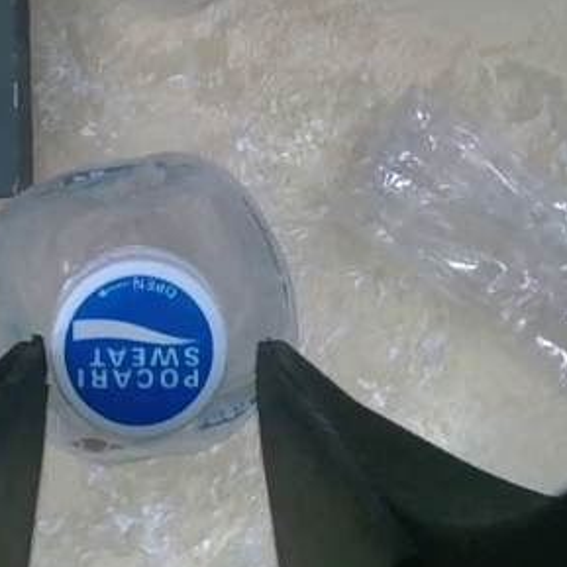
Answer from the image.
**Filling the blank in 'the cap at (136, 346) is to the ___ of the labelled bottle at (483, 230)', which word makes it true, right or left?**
left

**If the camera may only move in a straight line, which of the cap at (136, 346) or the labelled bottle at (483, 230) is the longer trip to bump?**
the labelled bottle

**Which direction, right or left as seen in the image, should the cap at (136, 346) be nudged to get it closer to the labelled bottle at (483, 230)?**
right

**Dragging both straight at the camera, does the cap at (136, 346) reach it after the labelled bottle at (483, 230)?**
no

